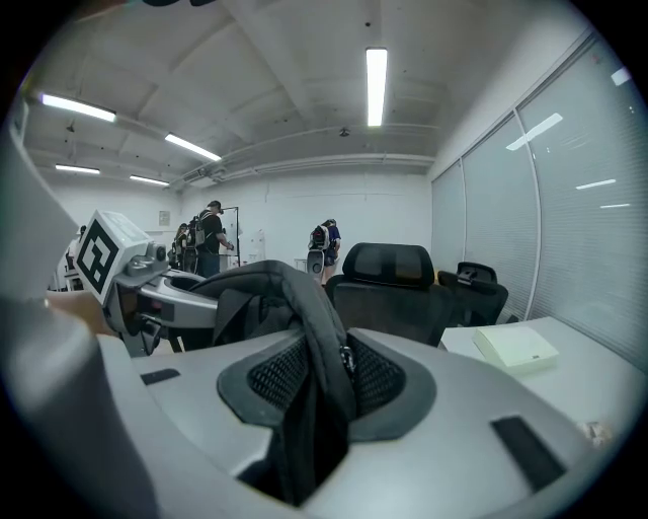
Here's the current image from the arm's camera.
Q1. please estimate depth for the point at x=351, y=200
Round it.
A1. Roughly 3.2 meters from the viewpoint.

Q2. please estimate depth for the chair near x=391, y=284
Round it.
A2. Roughly 0.6 meters from the viewpoint.

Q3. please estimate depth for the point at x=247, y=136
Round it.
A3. Roughly 2.7 meters from the viewpoint.

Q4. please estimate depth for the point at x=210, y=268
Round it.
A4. Roughly 1.9 meters from the viewpoint.

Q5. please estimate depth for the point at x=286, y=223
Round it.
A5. Roughly 3.5 meters from the viewpoint.

